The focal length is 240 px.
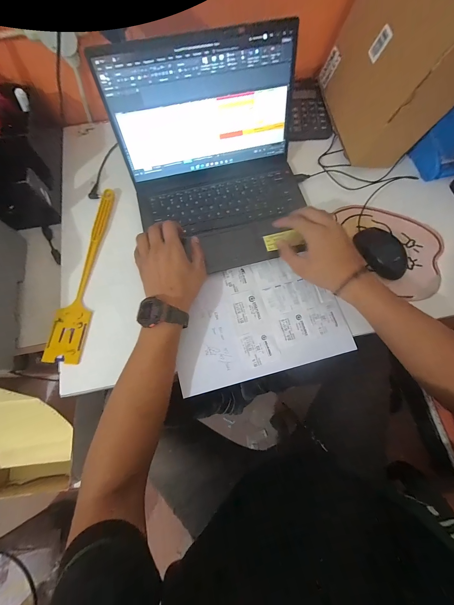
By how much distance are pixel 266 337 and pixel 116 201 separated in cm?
40.0

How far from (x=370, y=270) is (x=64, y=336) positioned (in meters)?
0.549

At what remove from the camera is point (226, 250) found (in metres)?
0.454

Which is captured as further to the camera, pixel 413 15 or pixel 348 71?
pixel 348 71

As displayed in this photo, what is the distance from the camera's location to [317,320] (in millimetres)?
421

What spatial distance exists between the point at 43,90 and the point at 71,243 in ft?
1.078

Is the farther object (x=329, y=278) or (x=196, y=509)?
(x=196, y=509)

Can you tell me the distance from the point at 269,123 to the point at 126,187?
31.2cm

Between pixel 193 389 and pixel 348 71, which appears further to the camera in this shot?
pixel 348 71

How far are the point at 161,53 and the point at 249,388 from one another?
0.951 meters

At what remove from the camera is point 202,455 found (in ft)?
1.850

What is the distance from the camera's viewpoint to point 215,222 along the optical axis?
18.39 inches

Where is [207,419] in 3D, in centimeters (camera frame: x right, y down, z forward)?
(-8.0, 47.7, 99.4)

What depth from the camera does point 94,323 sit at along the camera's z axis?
42.4 centimetres

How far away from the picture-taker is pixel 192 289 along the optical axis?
0.391 m

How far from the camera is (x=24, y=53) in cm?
44.5

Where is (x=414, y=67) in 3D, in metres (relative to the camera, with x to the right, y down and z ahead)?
(0.290, -0.363, 0.378)

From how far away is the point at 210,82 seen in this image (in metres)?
0.402

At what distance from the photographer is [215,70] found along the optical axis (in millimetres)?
391

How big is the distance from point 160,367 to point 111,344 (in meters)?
0.129

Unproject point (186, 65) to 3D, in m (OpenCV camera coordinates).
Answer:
(-0.062, -0.366, 0.377)
